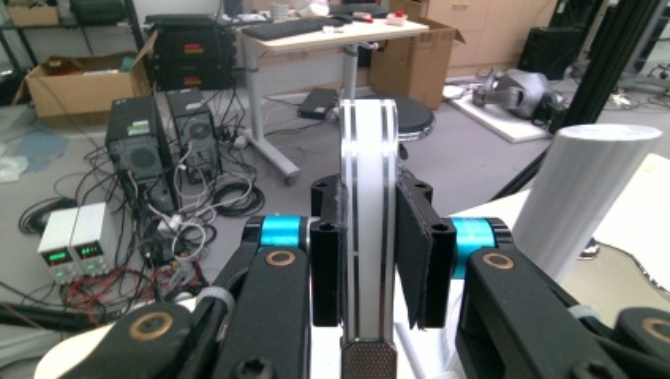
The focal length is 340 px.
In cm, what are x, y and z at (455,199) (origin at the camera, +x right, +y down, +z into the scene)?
(54.7, 4.6, 155.9)

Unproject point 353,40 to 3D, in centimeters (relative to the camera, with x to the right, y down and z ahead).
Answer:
(6.8, -56.9, 130.3)

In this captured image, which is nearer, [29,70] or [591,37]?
[29,70]

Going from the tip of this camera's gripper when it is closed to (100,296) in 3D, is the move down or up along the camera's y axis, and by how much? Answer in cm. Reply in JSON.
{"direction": "down", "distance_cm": 33.0}

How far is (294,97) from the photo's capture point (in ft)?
8.055

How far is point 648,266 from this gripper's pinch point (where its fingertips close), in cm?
47.1

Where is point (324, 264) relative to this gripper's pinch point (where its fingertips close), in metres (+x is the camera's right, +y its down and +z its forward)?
(-0.012, 0.010, -0.034)

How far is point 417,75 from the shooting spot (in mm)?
2144

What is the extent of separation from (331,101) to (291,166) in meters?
0.840

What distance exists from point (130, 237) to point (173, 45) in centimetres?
153.9

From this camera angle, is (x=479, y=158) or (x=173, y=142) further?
(x=479, y=158)

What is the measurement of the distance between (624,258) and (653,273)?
0.188 m

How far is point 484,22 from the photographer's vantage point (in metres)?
2.707

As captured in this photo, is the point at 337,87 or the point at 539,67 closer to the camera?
the point at 337,87

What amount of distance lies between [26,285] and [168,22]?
1.745m

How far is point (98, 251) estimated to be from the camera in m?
1.098

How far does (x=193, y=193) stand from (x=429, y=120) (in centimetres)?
101.9

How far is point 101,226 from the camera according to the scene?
1.126 m

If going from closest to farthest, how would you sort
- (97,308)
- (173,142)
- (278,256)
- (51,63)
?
(278,256) → (97,308) → (173,142) → (51,63)

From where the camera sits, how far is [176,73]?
2.351 meters

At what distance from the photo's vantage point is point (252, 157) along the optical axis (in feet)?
5.807

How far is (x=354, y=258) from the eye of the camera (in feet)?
0.300

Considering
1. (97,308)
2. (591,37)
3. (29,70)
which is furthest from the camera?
(591,37)

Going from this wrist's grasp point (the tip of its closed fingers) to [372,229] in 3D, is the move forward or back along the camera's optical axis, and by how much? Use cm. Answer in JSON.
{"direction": "back", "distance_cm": 2.1}

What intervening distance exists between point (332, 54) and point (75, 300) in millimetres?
1609

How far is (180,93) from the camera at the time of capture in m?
1.545

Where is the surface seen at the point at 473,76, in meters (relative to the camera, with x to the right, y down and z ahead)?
(1.173, -0.963, 2.910)
